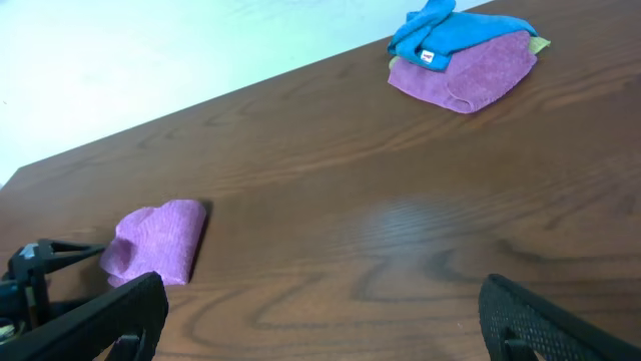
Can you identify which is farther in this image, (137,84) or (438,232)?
(137,84)

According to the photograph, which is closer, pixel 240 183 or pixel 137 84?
pixel 240 183

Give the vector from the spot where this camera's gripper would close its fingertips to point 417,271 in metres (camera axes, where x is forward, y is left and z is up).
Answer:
(0.280, -0.115, -0.072)

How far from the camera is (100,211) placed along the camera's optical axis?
692mm

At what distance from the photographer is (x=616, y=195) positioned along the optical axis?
35.0 cm

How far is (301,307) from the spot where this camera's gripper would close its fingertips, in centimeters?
32.6

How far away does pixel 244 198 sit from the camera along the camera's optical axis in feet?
1.827

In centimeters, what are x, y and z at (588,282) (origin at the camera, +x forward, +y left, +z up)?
(30.9, -26.0, -9.9)

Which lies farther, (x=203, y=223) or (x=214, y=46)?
(x=214, y=46)

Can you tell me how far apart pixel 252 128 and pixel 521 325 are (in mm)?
650

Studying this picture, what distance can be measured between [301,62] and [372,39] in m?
0.170

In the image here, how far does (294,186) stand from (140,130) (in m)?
0.569

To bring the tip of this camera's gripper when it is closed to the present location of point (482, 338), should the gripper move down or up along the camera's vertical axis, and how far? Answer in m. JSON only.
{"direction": "down", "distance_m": 0.119}

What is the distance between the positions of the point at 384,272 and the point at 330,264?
2.80 inches

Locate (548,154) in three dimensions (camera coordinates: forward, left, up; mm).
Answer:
(407, -292, 30)

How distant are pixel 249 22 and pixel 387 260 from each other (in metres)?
0.593

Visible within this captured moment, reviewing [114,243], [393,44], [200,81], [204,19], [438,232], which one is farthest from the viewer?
[200,81]

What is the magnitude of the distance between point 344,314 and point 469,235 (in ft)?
0.567

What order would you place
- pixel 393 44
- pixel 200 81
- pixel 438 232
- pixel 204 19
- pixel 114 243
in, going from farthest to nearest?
pixel 200 81, pixel 204 19, pixel 393 44, pixel 114 243, pixel 438 232

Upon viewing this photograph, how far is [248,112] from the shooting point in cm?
72.9

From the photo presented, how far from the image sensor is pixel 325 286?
0.403 meters

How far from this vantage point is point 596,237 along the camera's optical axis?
0.331m

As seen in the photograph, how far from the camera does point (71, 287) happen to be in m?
0.567

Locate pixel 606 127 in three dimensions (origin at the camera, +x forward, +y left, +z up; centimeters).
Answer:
(40.3, -36.1, 6.4)

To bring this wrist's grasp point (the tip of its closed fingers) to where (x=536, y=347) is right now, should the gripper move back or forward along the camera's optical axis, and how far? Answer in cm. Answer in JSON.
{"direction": "back", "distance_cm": 2.7}

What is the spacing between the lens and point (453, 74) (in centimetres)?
53.1

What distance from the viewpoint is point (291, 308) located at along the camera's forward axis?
40.1cm
